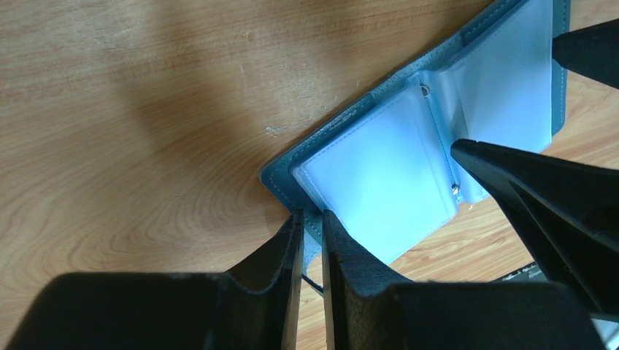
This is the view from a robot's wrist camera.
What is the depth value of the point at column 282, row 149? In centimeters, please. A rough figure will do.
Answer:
It's 13 cm away.
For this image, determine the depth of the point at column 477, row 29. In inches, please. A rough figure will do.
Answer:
Close to 5 in.
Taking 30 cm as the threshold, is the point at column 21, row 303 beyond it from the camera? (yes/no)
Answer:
no
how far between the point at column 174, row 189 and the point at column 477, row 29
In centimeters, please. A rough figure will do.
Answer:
It comes to 14 cm.
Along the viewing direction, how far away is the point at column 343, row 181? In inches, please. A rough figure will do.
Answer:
It's 6 in away.
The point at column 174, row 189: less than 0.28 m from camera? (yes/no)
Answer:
yes
